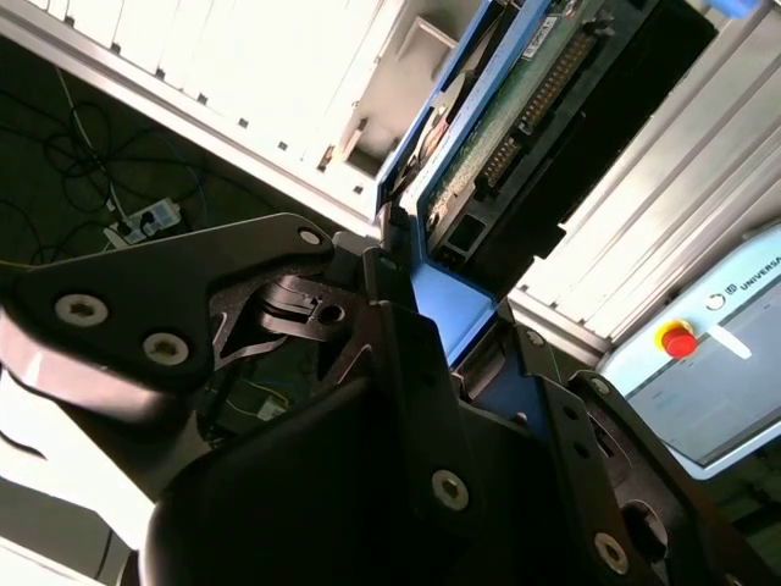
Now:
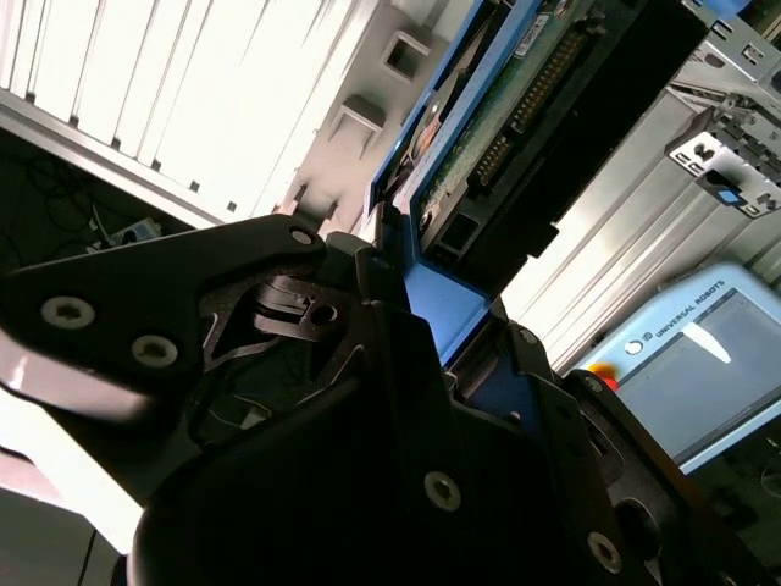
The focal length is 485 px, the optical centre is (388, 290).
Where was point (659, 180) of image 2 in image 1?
[753, 113]
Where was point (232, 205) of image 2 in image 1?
[283, 145]
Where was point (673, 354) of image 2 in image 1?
[756, 311]
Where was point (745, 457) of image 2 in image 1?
[776, 450]
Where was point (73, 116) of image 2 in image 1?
[115, 44]
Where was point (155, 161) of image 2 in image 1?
[201, 95]
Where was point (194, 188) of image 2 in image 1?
[243, 125]
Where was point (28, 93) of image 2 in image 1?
[67, 16]
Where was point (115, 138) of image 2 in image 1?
[159, 69]
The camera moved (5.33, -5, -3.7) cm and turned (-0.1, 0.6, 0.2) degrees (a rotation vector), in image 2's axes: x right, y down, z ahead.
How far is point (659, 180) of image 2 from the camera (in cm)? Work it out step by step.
In image 1: (753, 113)
Lens distortion: small
With the camera's turn undone = (753, 113) rotated by (0.1, -0.6, -0.2) degrees = (745, 112)
Disparity in x = 745 - 659 = 86 px
Pixels from centre = 745 - 388 = 357 px
Depth = (focal length × move right - pixels from centre × move ahead) / disparity = (485 × 5.33 - 357 × (-3.7)) / 86 = (2585.05 - (-1320.9)) / 86 = 3905.95 / 86 = 45.4 cm
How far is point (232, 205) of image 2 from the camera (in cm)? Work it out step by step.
In image 1: (283, 145)
Lens distortion: small
With the camera's turn undone = (283, 145) rotated by (0.1, -0.6, -0.2) degrees = (277, 144)
Disparity in y = 144 - 205 = -61 px
Pixels from centre = 144 - 290 = -146 px
Depth = (focal length × move down - pixels from centre × move ahead) / disparity = (485 × (-5) - (-146) × (-3.7)) / (-61) = (-2425 - 540.2) / (-61) = -2965.2 / (-61) = 48.6 cm
